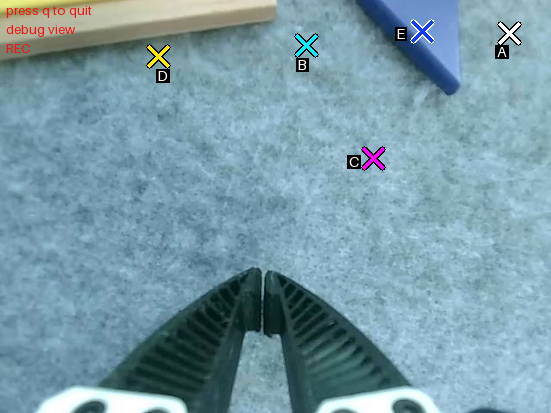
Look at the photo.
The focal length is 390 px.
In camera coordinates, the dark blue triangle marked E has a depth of 14.7 cm.
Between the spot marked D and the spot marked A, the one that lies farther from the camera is the spot marked A.
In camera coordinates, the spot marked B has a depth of 14.4 cm.
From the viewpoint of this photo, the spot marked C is 14.3 cm away.
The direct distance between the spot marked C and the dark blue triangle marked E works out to 5.3 cm.
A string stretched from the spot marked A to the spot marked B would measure 8.4 cm.
